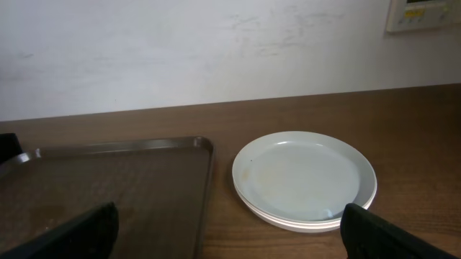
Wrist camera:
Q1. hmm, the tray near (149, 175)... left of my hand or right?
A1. left

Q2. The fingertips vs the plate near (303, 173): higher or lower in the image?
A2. lower

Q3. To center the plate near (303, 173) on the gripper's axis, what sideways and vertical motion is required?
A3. right: 10.8 cm, then down: 13.0 cm

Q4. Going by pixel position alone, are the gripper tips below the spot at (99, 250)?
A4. no

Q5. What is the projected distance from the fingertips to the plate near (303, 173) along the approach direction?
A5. 21.1 cm

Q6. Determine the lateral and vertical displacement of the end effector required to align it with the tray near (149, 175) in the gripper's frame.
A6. left: 13.2 cm, then down: 15.9 cm

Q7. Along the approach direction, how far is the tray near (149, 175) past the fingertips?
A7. 24.7 cm

